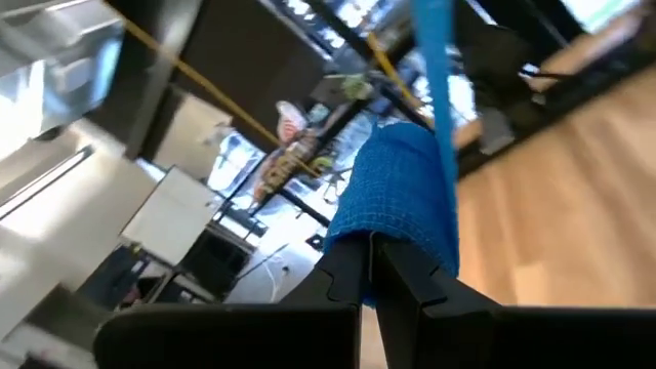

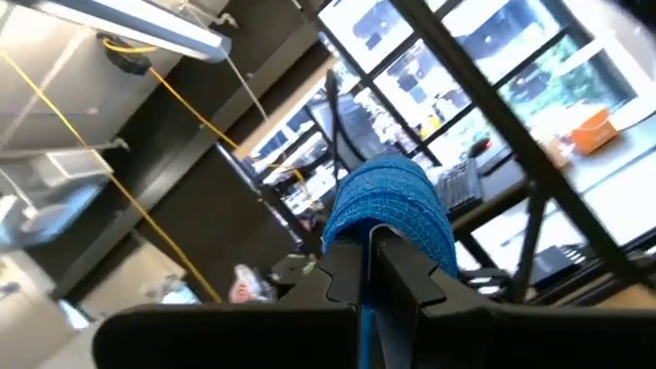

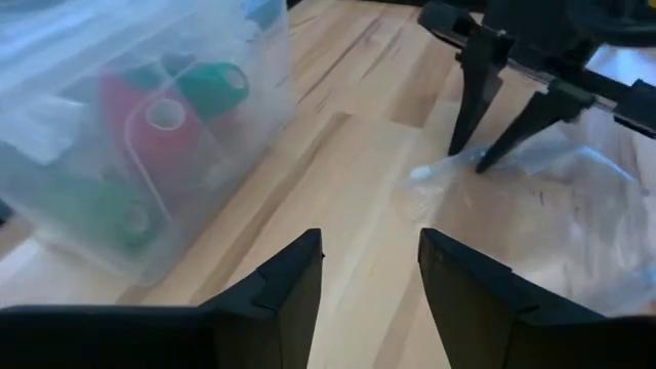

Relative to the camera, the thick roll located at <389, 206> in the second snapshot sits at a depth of 0.1 m.
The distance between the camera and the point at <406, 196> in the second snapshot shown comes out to 0.1 m.
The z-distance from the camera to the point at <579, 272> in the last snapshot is 0.2 m.
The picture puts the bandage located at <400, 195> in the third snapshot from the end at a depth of 0.1 m.
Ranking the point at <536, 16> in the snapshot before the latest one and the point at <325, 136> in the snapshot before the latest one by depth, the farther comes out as the point at <536, 16> in the snapshot before the latest one.
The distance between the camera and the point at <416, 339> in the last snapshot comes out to 0.2 m.
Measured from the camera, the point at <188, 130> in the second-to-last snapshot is 3.6 m away.
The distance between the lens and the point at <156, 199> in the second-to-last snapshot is 3.7 m.
